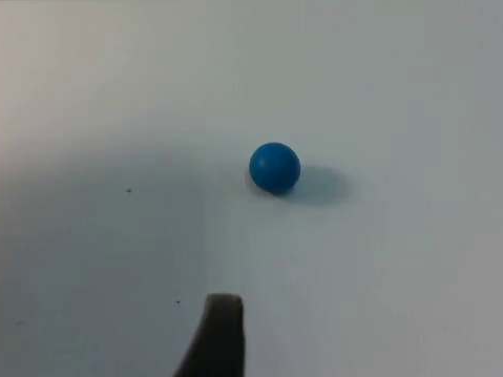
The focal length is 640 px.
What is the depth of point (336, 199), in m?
0.554
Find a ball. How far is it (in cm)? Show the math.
Location: (275, 167)
Edge pixels: (253, 154), (296, 182)
Span in the image = √((296 − 253)² + (182 − 154)²) = 51 px
Real span ≈ 4.3 cm
Distance from the camera = focal length × real span / span in the image = 640 × 4.3 / 51 = 54.0 cm
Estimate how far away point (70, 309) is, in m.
0.498
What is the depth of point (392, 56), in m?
0.675
